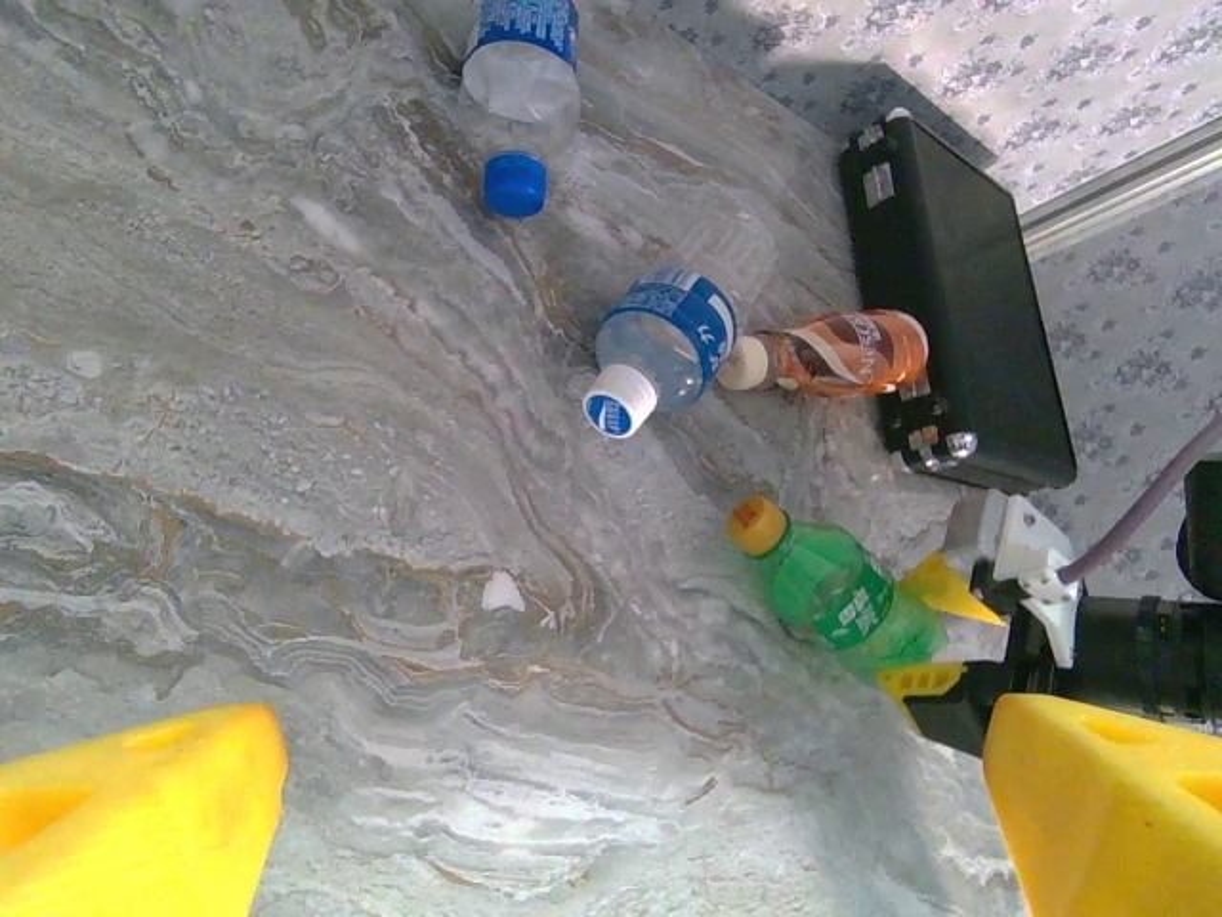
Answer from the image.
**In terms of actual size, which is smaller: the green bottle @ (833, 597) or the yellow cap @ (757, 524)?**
the yellow cap

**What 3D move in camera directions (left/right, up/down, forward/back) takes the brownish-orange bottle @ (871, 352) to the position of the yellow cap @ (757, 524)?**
left by 8.8cm / down by 10.5cm / back by 7.1cm

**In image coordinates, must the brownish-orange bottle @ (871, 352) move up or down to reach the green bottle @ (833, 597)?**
down

